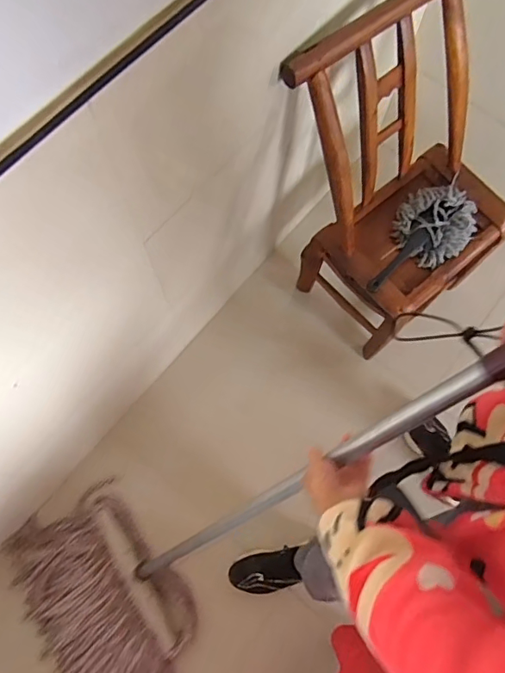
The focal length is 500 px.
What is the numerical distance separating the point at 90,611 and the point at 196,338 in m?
0.74

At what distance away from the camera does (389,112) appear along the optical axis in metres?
1.04

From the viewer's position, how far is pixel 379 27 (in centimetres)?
85.6

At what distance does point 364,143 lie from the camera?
1087 mm

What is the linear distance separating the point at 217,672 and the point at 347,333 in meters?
0.96

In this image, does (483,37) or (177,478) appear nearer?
(483,37)

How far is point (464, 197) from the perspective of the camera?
3.890 feet

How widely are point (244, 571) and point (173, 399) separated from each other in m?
0.47

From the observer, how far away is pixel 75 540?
1262 mm

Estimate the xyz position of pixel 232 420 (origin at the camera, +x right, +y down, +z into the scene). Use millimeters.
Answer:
(-57, 235, 1396)

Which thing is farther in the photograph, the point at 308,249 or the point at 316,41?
the point at 308,249

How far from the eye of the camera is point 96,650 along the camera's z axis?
1.21 meters

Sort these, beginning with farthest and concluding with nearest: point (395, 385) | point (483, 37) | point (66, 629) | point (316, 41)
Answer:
point (395, 385) → point (66, 629) → point (483, 37) → point (316, 41)

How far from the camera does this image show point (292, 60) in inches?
31.01

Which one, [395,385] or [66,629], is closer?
[66,629]

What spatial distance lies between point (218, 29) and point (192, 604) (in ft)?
4.53

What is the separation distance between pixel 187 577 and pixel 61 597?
30.8 centimetres

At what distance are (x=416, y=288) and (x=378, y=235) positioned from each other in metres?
0.17

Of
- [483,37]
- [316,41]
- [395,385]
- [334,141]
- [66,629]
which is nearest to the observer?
[316,41]

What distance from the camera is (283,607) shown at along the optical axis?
129.2 centimetres

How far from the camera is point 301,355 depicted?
150.3 centimetres

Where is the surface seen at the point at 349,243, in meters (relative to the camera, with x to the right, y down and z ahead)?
(0.220, -0.210, 1.133)

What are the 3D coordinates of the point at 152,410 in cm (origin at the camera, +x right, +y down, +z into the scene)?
(-27.7, 20.3, 137.9)
